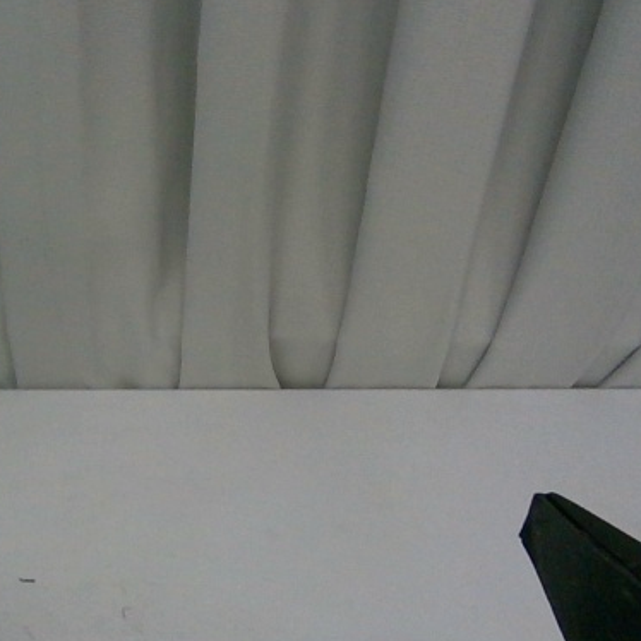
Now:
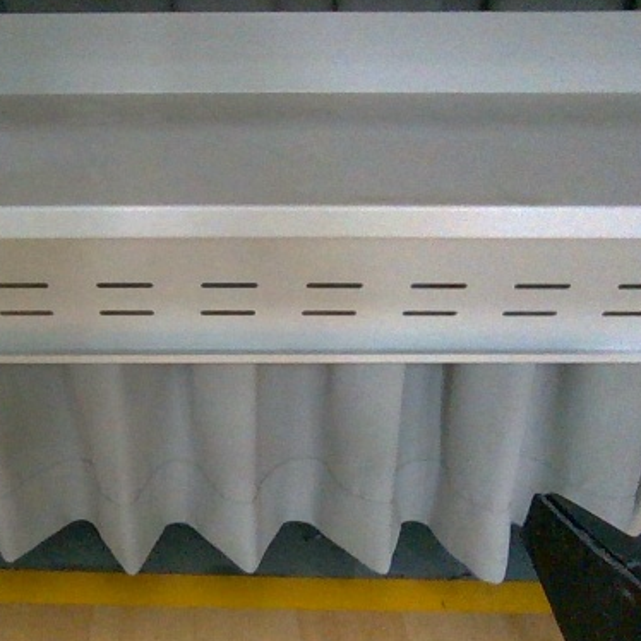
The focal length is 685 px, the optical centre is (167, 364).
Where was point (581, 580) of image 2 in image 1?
on the gripper
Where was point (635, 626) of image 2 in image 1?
on the gripper
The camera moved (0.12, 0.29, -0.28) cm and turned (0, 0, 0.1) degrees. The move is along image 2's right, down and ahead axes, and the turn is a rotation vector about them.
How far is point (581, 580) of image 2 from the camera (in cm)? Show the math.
Match in image 1: it moves with the camera, so can't triangulate
Depth ≈ 8.6 cm
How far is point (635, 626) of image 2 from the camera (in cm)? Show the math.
Match in image 1: it moves with the camera, so can't triangulate
Depth ≈ 7.7 cm
